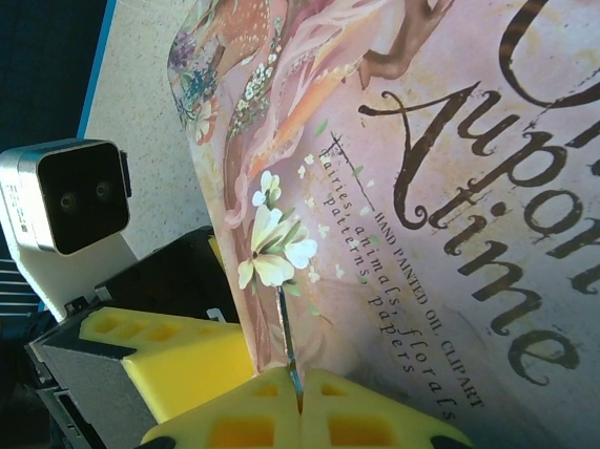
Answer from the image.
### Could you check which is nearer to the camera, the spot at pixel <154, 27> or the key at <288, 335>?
key at <288, 335>

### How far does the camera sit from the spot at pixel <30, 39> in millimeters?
572

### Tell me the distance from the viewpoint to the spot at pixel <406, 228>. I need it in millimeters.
90

